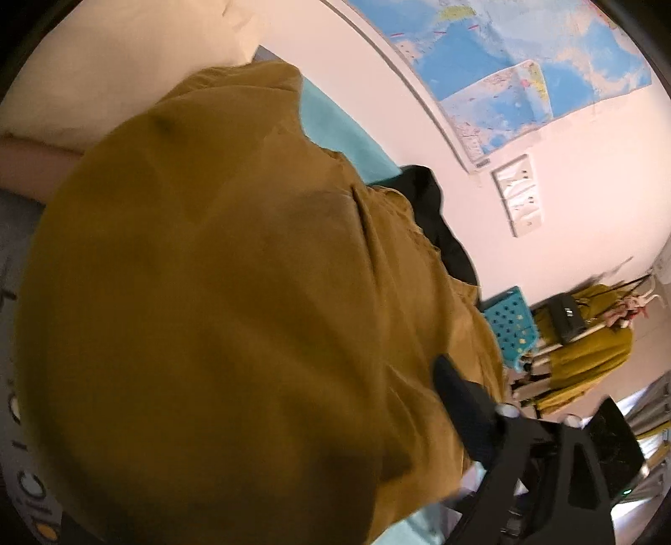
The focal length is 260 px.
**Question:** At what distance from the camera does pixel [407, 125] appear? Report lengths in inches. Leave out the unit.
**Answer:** 11.4

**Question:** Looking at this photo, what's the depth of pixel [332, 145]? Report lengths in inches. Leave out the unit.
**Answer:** 11.4

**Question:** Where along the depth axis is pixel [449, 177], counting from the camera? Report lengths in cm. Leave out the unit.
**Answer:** 36.6

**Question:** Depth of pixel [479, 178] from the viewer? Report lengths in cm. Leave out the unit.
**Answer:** 36.5

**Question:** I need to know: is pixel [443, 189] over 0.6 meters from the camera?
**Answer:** no

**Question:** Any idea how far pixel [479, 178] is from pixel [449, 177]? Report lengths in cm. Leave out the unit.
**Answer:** 5.9

